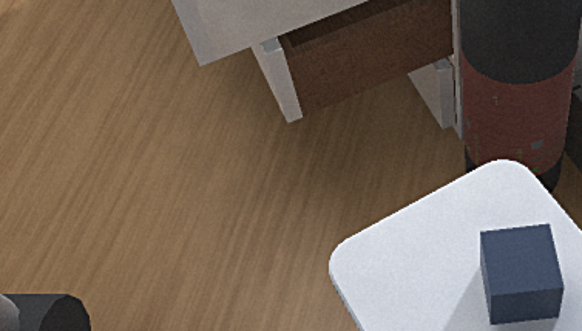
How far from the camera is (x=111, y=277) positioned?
65.3 cm

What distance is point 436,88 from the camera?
626 millimetres

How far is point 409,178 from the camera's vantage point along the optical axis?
64.9 centimetres

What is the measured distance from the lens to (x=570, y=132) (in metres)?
0.606

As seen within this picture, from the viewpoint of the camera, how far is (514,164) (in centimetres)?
29.7

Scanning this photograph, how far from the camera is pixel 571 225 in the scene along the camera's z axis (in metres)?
0.279

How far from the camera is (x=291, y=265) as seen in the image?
0.626 metres
